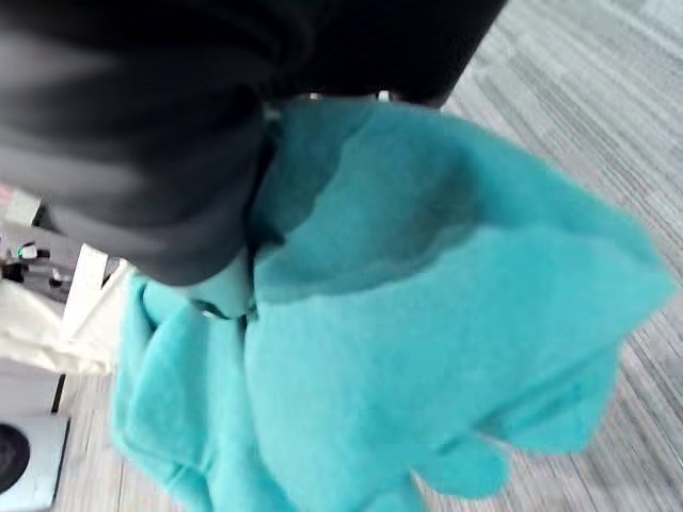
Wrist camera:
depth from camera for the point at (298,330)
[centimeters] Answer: From the viewpoint of this photo, the point at (298,330) is 6.4 centimeters away.
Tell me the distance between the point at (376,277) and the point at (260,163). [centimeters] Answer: As the crow flies, the point at (376,277) to the point at (260,163) is 3.0 centimeters.
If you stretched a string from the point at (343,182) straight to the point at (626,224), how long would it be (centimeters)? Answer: The segment joining the point at (343,182) and the point at (626,224) has a length of 5.1 centimeters.
